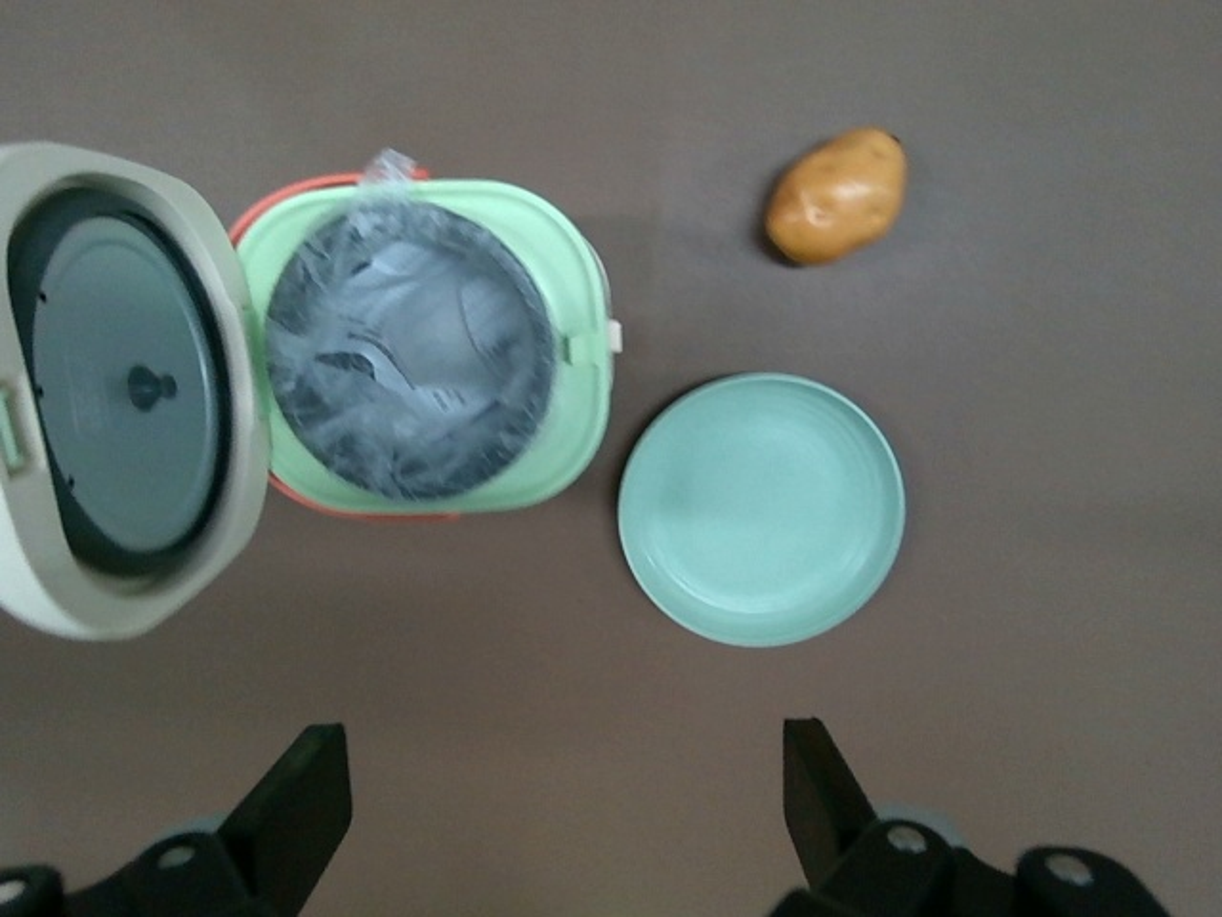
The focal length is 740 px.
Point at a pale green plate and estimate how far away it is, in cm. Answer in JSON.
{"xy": [760, 491], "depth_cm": 53.1}
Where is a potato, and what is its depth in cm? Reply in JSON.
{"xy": [837, 199], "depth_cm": 43.4}
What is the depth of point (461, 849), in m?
0.61
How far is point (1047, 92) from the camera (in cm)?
46.4
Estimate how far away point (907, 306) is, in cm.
49.9
